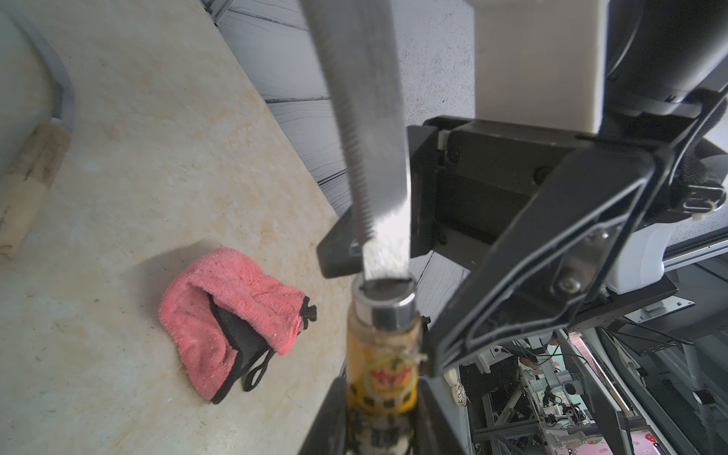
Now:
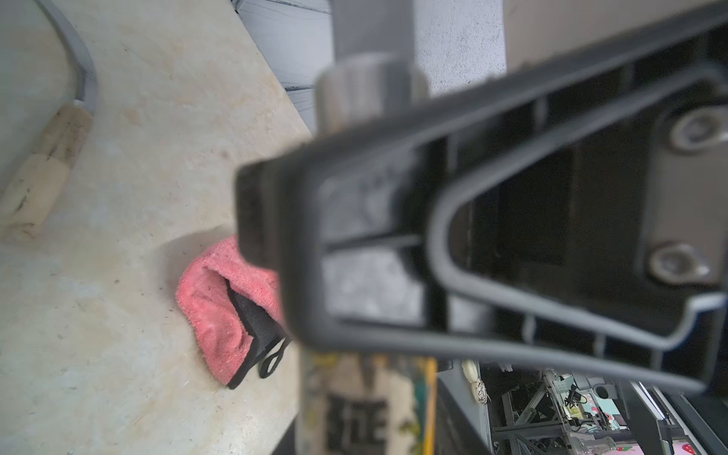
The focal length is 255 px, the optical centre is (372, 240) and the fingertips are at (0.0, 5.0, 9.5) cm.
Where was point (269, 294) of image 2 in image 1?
[253, 307]
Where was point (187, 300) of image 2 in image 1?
[170, 316]
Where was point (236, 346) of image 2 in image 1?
[220, 361]
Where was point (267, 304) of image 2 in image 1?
[251, 317]
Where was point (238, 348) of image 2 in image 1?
[222, 362]
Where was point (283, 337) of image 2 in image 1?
[267, 350]
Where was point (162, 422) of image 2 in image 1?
[144, 440]
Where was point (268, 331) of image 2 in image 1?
[251, 344]
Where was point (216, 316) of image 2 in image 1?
[199, 331]
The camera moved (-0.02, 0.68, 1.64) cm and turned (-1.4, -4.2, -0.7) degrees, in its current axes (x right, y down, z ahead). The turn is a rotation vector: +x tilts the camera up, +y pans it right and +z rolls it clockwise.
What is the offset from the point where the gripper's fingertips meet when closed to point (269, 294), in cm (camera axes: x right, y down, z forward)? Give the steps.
In image 1: (253, 307)
Lens distortion: small
Corrected for the turn = (253, 307) rotated by (1.4, 4.2, 0.7) degrees = (275, 297)
Disparity in x = 275 - 269 = 6 px, too small to triangulate
Estimated depth ≈ 26.9 cm
Right of the camera ≈ -10.9 cm
Down from the camera ≈ 5.3 cm
From the fingertips = (right, down, depth) - fingertips = (-10.9, 5.3, 26.9) - (0.0, 5.0, 9.5) = (-10.9, 0.3, 17.4) cm
Between the fingers? no
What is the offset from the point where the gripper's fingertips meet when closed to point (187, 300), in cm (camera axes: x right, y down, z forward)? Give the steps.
In image 1: (170, 316)
Lens distortion: small
Corrected for the turn = (170, 316) rotated by (1.4, 4.2, 0.7) degrees = (199, 303)
Disparity in x = 199 - 187 = 12 px
Pixels from centre = 199 - 372 = -173 px
Depth = (focal length * move right - pixels from centre * move ahead) / disparity = (255 * (-0.02) - (-173) * 1.64) / 12 = (-5.1 - (-283.72)) / 12 = 278.62 / 12 = 23.2 cm
Right of the camera ≈ -16.9 cm
Down from the camera ≈ 5.1 cm
From the fingertips = (right, down, depth) - fingertips = (-16.9, 5.1, 23.2) - (0.0, 5.0, 9.5) = (-16.9, 0.1, 13.7) cm
Between the fingers? no
